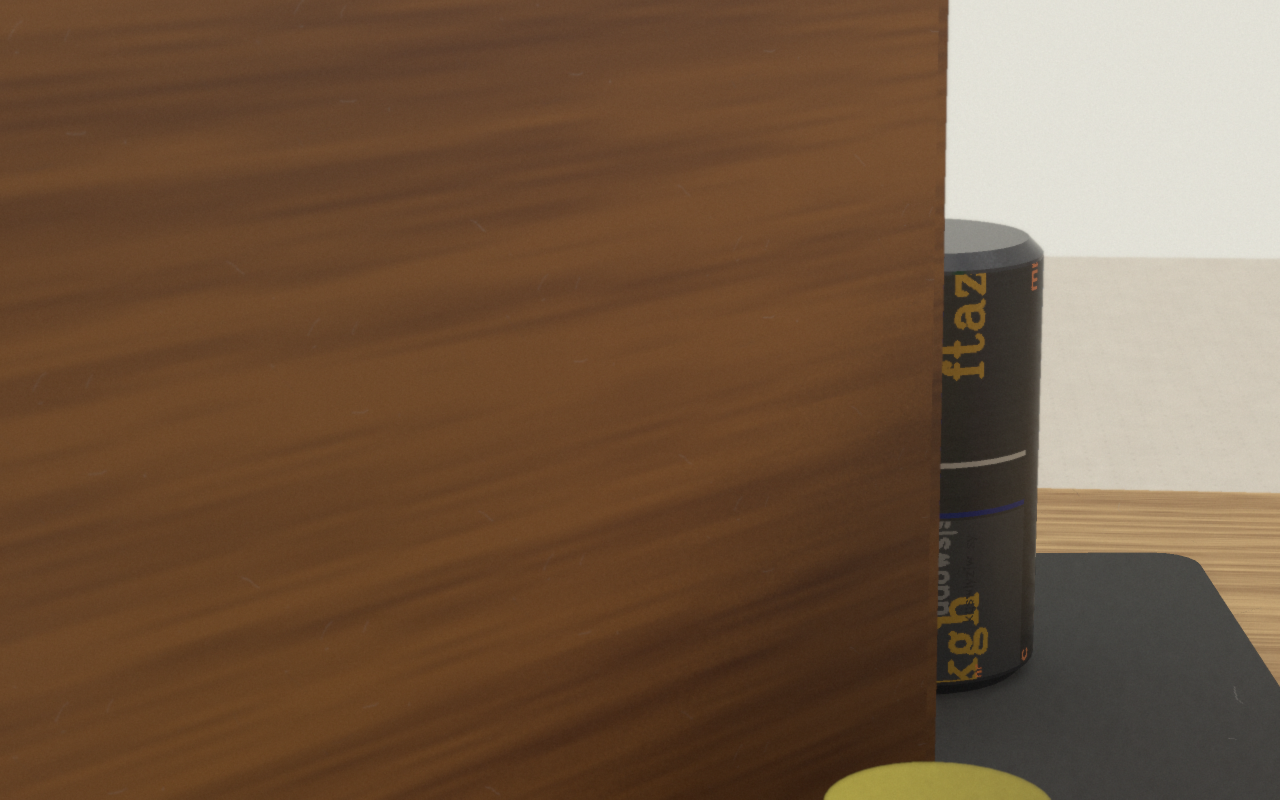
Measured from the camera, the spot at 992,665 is 68 cm away.
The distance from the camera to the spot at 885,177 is 55 cm.
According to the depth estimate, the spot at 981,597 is 68 cm from the camera.
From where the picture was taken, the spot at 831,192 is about 54 cm away.
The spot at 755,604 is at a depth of 54 cm.
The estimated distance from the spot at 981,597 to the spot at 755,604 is 15 cm.
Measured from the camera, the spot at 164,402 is 42 cm away.
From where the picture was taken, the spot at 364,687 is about 46 cm away.
